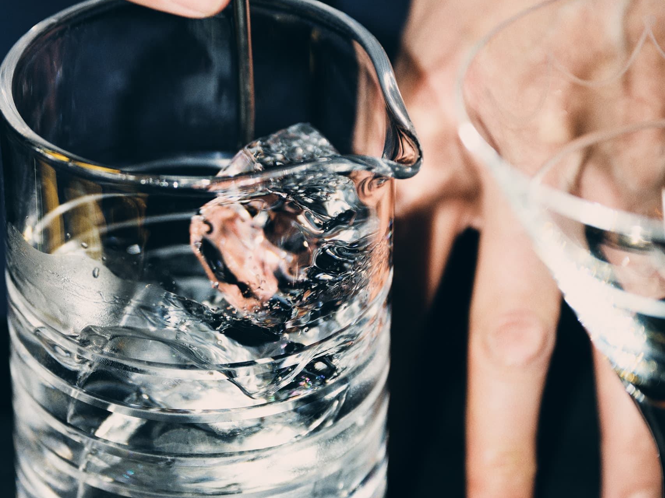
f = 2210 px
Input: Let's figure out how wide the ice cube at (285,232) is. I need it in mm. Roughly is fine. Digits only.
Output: 46
